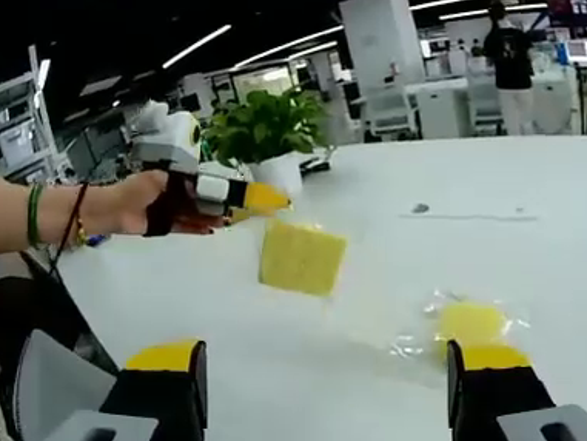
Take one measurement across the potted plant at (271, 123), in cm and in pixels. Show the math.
True size ≈ 23.3 cm
Edges: (251, 167), (285, 93)
Size in pixels = √((285 − 251)² + (167 − 93)²) = 81 px
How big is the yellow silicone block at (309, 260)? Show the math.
True size ≈ 8.6 cm
Edges: (262, 250), (340, 267)
Size in pixels = √((340 − 262)² + (267 − 250)²) = 80 px
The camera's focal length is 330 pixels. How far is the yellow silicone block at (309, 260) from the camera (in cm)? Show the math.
Distance from the camera = focal length × true size ÷ size in pixels = 330 × 8.6 ÷ 80 = 35.5 cm
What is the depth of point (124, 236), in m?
1.029
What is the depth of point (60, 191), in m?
0.258
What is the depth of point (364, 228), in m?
0.662
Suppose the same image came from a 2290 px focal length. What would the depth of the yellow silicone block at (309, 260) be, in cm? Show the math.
Distance from the camera = focal length × true size ÷ size in pixels = 2290 × 8.6 ÷ 80 = 246.2 cm
